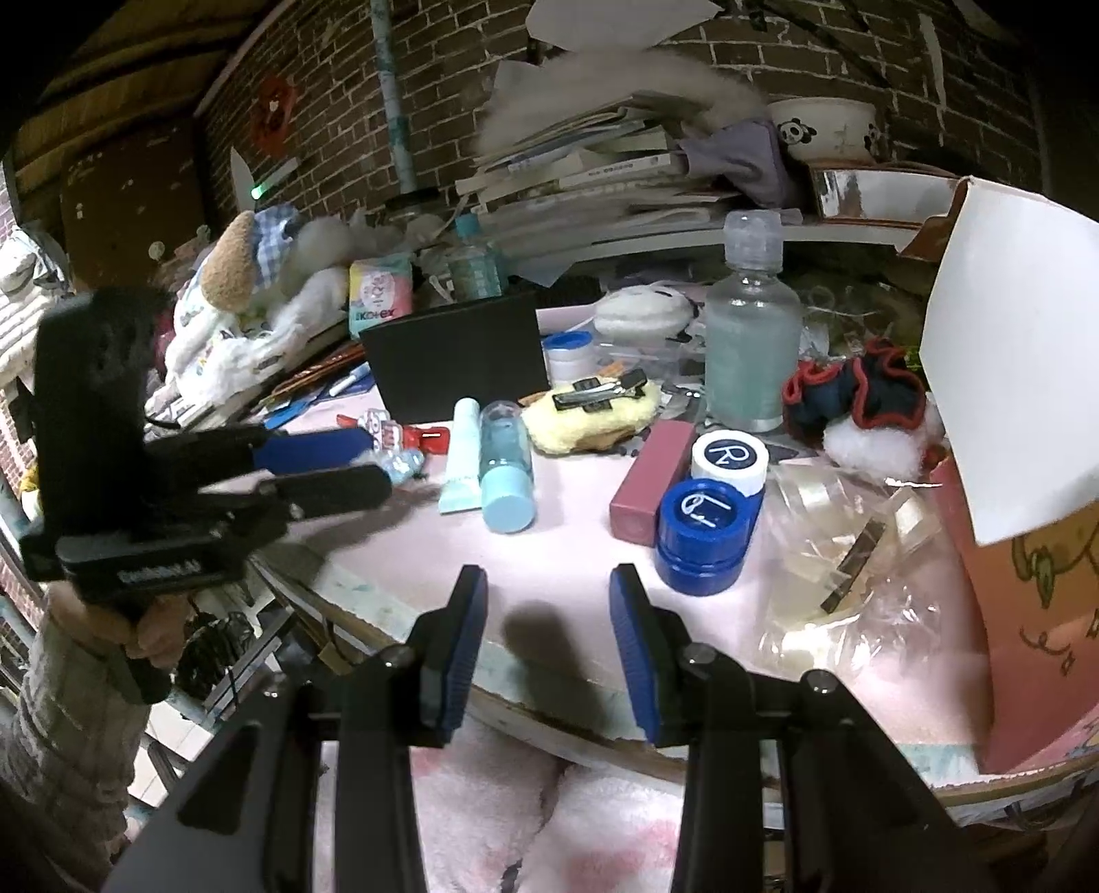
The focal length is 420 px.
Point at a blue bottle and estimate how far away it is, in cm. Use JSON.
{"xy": [505, 442], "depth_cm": 18.4}
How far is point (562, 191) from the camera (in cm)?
35.9
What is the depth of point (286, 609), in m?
0.618
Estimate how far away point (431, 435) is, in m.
0.218
